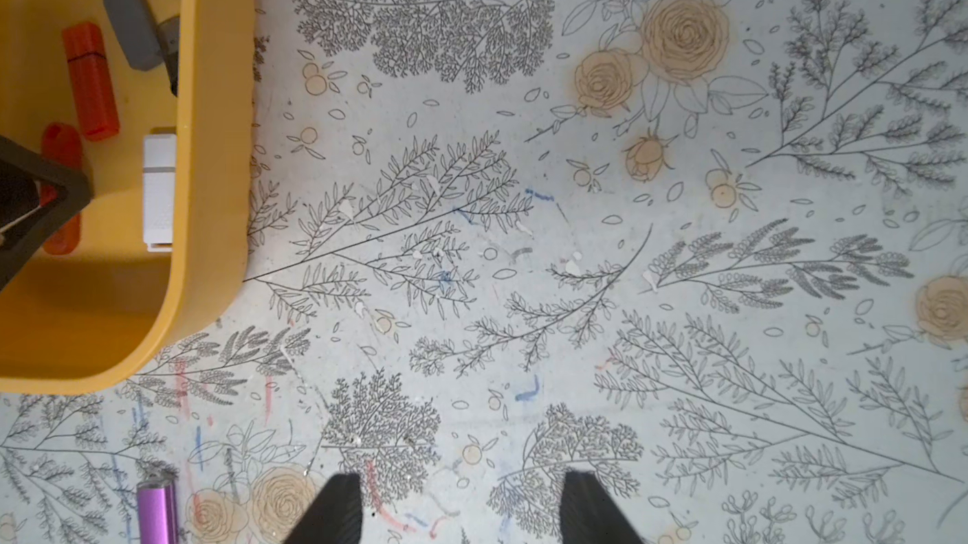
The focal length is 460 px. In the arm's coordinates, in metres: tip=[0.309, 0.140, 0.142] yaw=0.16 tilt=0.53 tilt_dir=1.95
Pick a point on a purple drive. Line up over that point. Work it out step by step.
Purple drive: at (158, 525)
Spot straight below the gripper: (496, 363)
Offset right in the picture: about -0.170 m
Offset up in the picture: about -0.081 m
Picture right, in the arm's axes = (cos(yaw), sin(yaw)) = (cos(0.16), sin(0.16)) = (0.987, 0.159)
Picture up, in the arm's axes = (-sin(yaw), cos(yaw)) = (-0.159, 0.987)
Move = offset right * picture right + offset up * picture up = -0.170 * (0.987, 0.159) + (-0.081) * (-0.159, 0.987) = (-0.155, -0.107) m
Goal = tip + move = (0.309, 0.140) + (-0.155, -0.107) = (0.154, 0.033) m
Length of the move = sqrt((-0.155)^2 + (-0.107)^2) = 0.188 m
Already lined up (within 0.02 m)? 0.188 >= 0.02, so no
